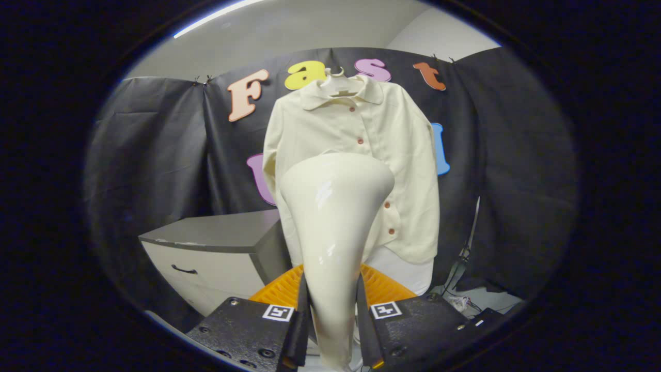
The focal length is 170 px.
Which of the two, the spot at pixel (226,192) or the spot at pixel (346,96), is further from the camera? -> The spot at pixel (226,192)
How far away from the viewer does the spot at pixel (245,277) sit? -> Roughly 25.1 cm
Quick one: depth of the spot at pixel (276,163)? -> Roughly 38.1 cm
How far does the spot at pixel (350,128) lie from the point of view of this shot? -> Roughly 36.5 cm
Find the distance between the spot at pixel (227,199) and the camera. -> Roughly 73.7 cm
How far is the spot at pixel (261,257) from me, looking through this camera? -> Roughly 26.9 cm
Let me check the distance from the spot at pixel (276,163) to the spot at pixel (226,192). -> Roughly 54.0 cm
